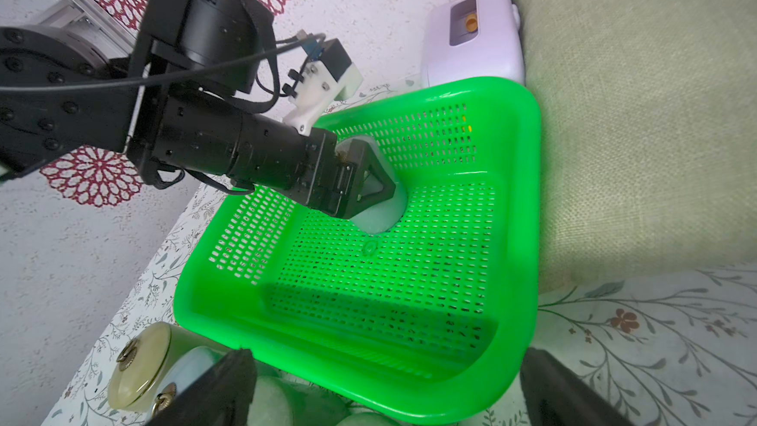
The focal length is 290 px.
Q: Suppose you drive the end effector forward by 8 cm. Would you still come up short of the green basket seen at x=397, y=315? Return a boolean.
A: true
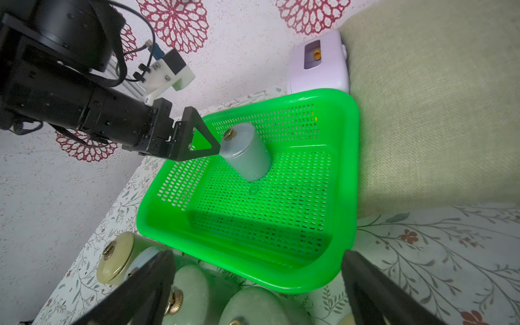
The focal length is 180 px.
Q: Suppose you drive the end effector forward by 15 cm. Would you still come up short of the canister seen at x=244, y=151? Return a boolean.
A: true
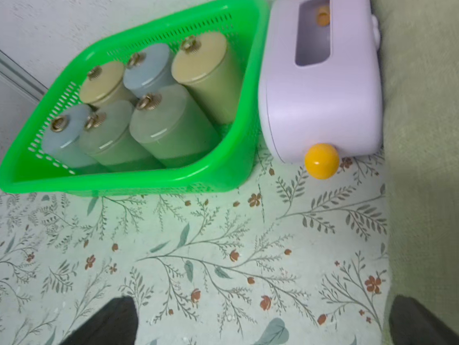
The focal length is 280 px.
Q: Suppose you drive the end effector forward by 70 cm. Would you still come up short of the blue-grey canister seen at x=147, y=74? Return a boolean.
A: false
